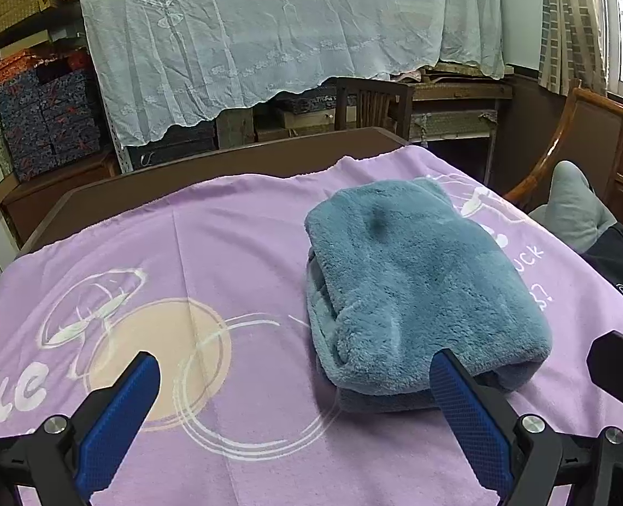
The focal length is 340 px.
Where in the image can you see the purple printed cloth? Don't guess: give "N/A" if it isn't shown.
<195, 460>

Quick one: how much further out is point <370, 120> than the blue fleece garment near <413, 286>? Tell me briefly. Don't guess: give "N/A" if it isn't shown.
Looks like 92.1 centimetres.

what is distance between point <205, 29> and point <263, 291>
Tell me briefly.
Best guess: 110.8 centimetres.

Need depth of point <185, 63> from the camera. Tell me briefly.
Around 103.1 centimetres.

